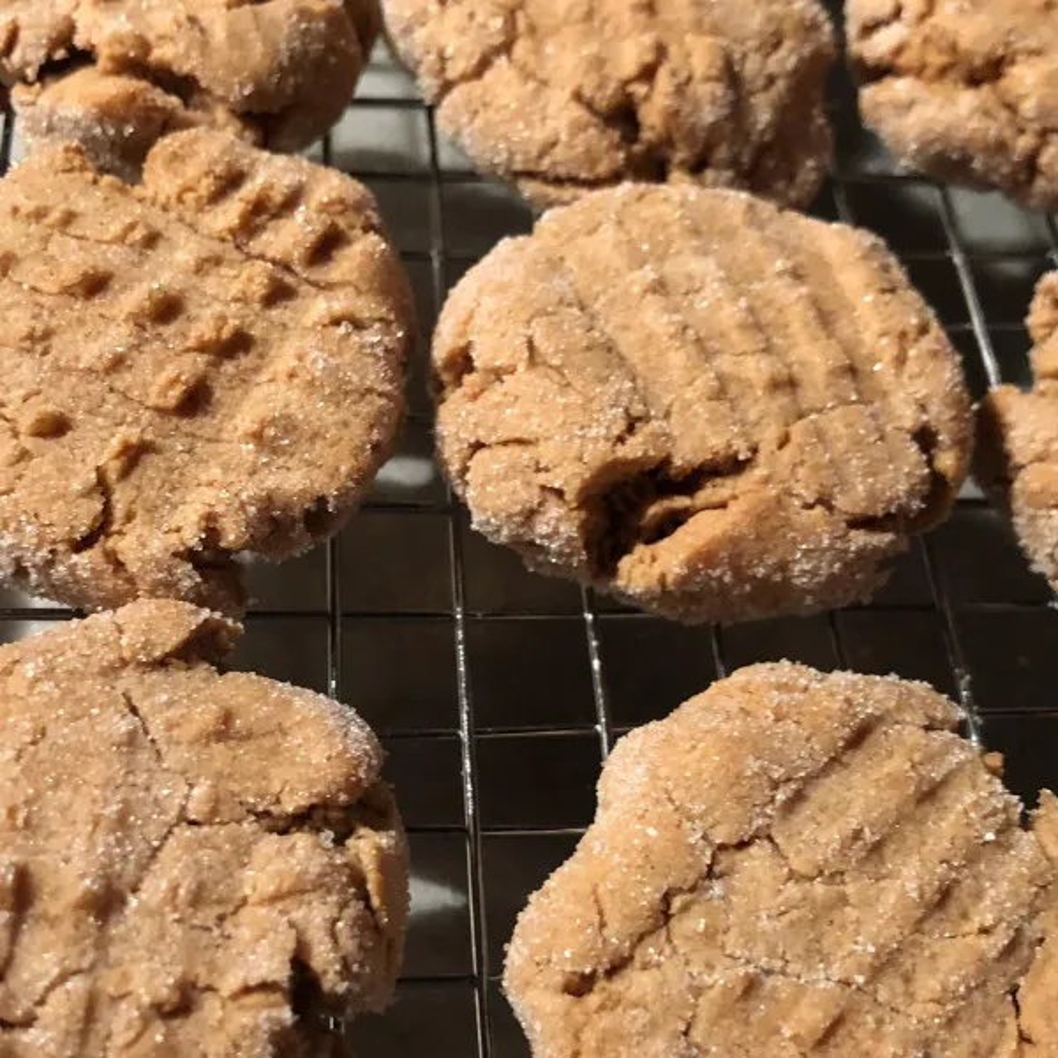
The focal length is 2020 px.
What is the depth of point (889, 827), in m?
0.235
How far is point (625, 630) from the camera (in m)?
0.311
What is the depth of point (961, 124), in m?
0.289
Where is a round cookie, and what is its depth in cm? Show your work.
Position in the image: (697, 402)
Edges: (438, 355), (967, 450)
Span in pixels = √((967 - 438)² + (450 - 355)²) = 537 px
Actual span ≈ 6.9 cm
Depth = focal length × actual span / span in pixels = 2020 × 6.9 / 537 = 26.0 cm
